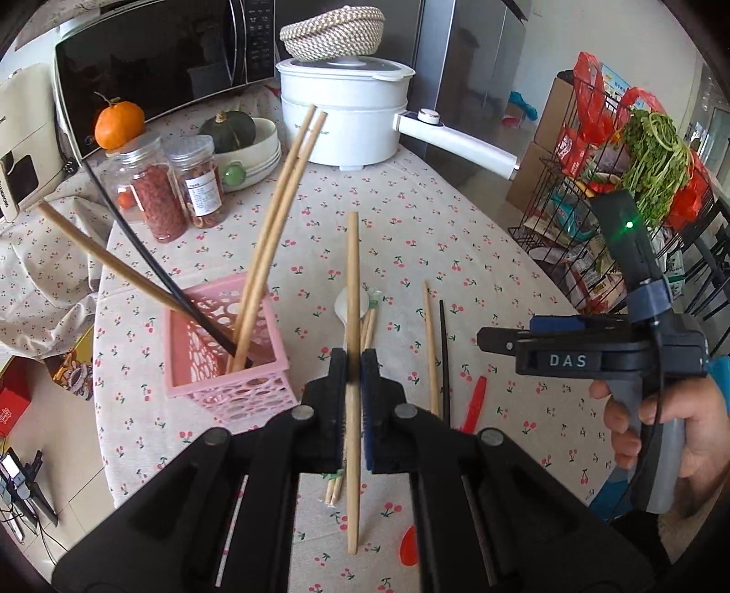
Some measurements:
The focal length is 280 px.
i need the depth for the surface at (488, 153)
[centimetres] Round it. -> 35 centimeters
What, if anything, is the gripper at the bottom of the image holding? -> The gripper is holding a light-coloured wooden chopstick upright between its black jaws.
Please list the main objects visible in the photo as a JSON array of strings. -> ["pink openwork basket", "wooden chopsticks", "black chopsticks", "glass jars", "orange pumpkin", "dark green pumpkin", "bowls", "white electric cooking pot", "woven basket", "microwave", "floral tablecloth", "red utensil", "wire rack", "leafy green vegetables", "red plastic bags", "handheld device labelled DAS", "human hand", "black gripper"]
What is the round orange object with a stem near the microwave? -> It appears to be a small orange pumpkin, either real or decorative.
What distance is the pink basket at (220, 360) from the camera at? [centimetres] Round it. -> 23 centimeters
